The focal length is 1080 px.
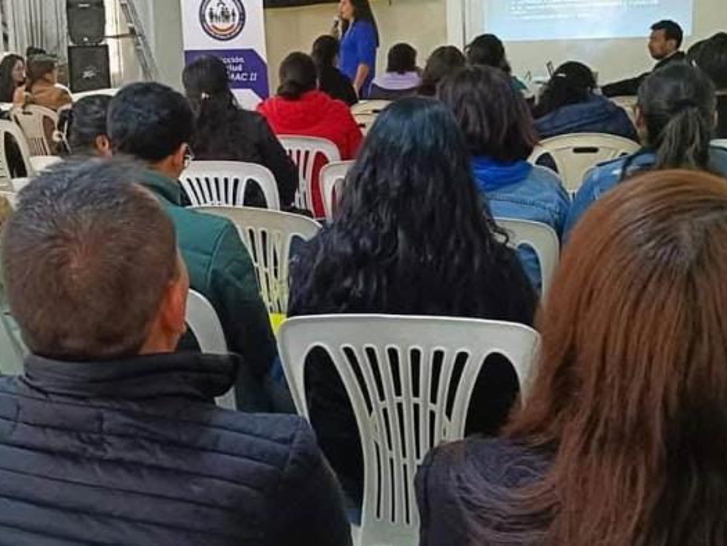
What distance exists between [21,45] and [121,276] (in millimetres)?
8063

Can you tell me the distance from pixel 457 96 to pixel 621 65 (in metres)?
5.39

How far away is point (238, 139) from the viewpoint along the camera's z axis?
4.15 meters

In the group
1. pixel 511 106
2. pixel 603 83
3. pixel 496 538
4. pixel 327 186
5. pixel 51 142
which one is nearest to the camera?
pixel 496 538

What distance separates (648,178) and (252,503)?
55 centimetres

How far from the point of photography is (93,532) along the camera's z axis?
47.4 inches

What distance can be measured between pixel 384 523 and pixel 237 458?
2.53 feet

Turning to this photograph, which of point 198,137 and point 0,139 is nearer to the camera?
point 198,137

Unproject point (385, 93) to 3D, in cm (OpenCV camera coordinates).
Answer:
(14, -111, 670)

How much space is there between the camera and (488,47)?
5.44m

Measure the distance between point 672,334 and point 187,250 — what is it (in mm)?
1431

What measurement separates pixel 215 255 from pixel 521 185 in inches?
38.2

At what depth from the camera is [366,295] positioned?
6.52 ft

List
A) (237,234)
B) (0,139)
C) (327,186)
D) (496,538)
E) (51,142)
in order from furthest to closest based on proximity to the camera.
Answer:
(51,142) > (0,139) > (327,186) > (237,234) > (496,538)

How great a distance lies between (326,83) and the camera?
638 cm

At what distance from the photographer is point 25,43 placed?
8710mm

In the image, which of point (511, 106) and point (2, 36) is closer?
point (511, 106)

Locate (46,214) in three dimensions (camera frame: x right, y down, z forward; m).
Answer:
(-0.37, -0.07, 1.26)

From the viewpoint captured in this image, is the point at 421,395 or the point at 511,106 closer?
the point at 421,395

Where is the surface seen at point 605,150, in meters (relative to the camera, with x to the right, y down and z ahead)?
(0.91, -0.46, 4.06)

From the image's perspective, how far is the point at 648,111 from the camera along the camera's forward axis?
2.83 m

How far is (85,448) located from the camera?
121 cm

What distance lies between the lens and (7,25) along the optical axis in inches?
337
